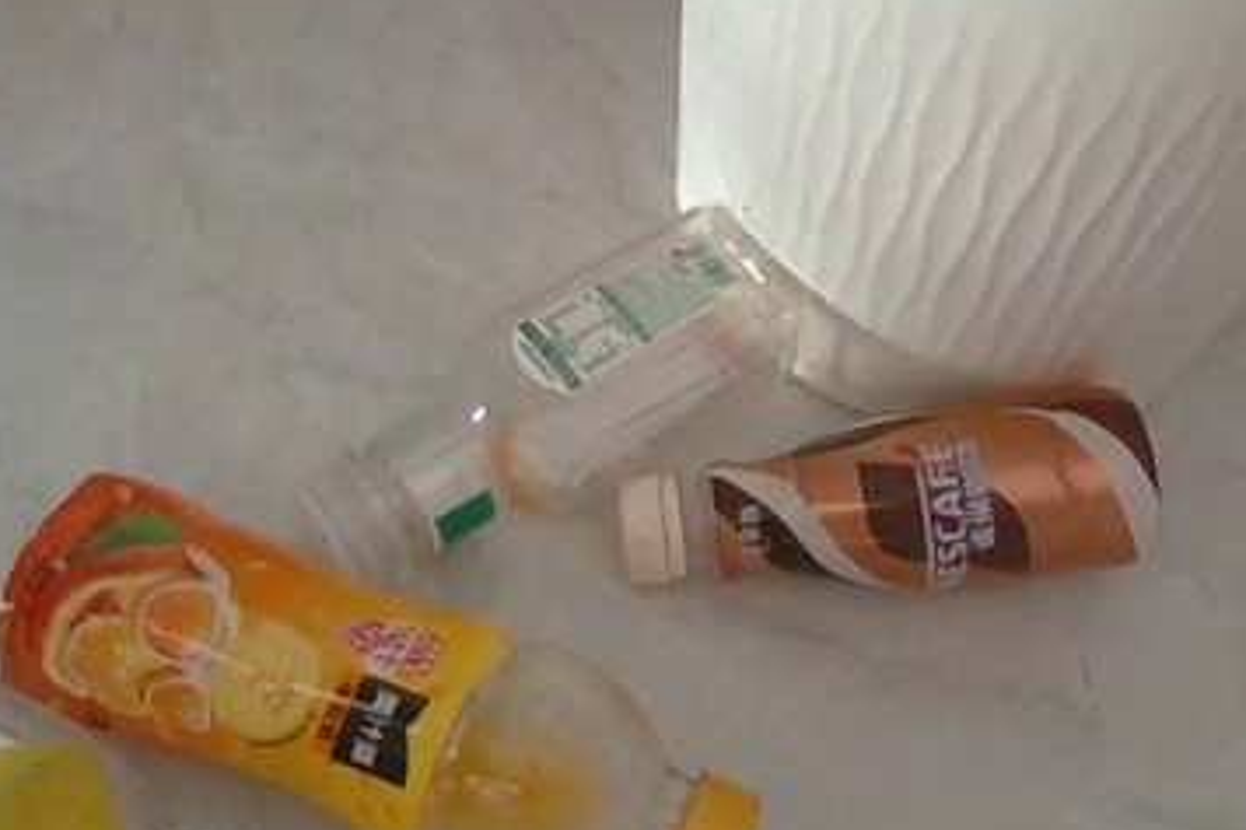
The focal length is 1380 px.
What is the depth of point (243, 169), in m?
0.509
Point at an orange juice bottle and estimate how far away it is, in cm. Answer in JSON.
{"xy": [155, 621], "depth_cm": 34.4}
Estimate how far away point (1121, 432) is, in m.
0.421
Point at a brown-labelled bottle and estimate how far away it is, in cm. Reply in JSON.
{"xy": [1020, 485], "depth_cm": 41.1}
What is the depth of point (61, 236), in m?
0.479
